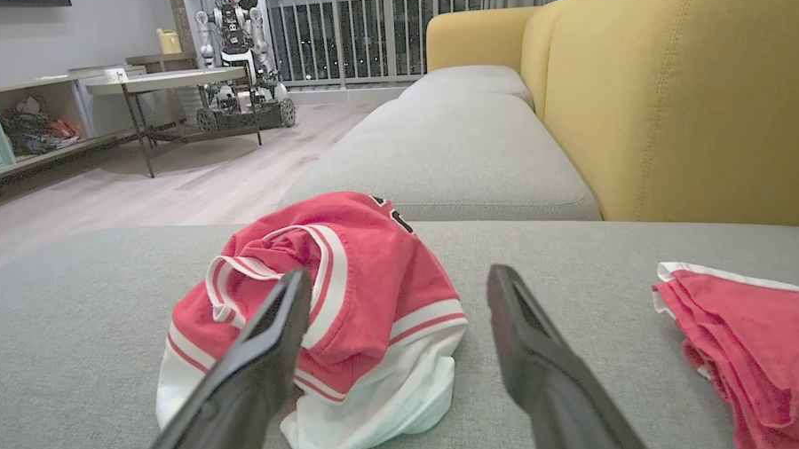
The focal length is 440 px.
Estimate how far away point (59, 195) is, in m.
2.09
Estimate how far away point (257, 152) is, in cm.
260.7
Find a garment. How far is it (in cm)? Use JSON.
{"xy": [330, 314], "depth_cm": 23.8}
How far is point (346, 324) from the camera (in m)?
0.24
